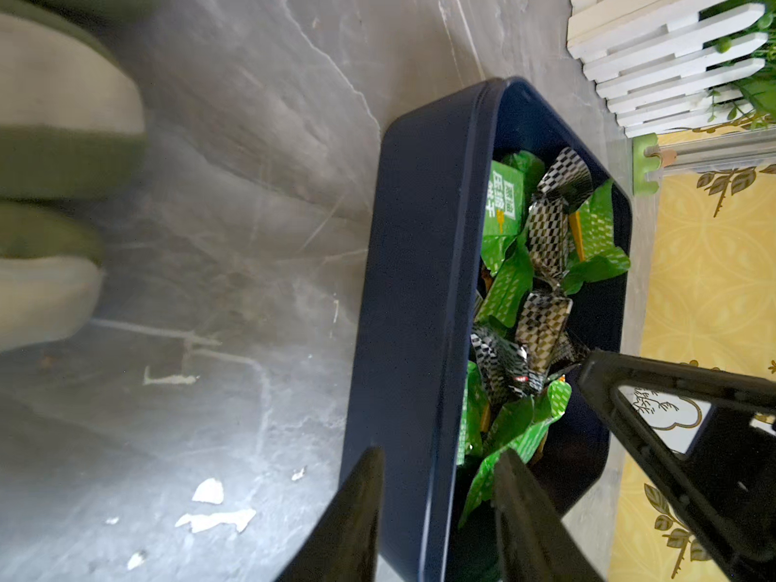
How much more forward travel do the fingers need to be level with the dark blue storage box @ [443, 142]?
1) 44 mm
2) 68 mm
2
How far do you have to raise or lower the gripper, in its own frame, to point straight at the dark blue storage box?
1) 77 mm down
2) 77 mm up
2
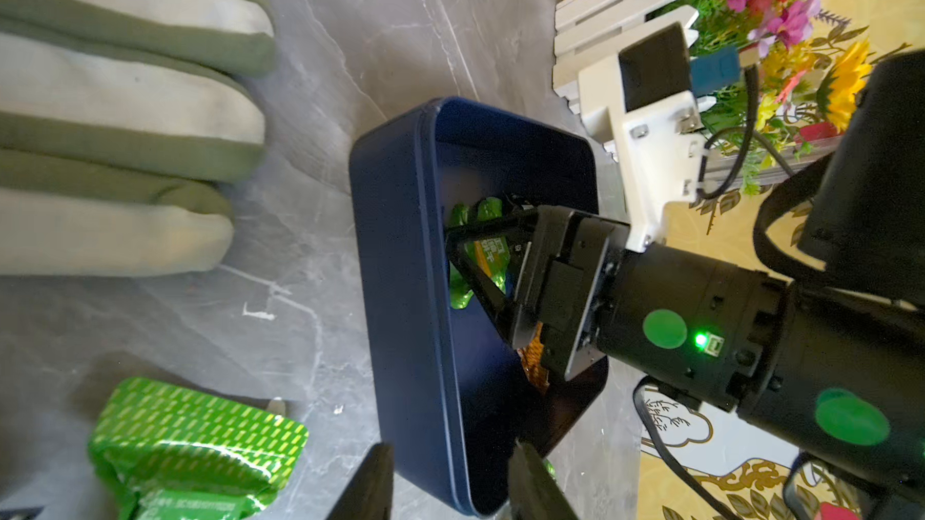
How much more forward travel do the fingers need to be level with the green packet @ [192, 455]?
20 mm
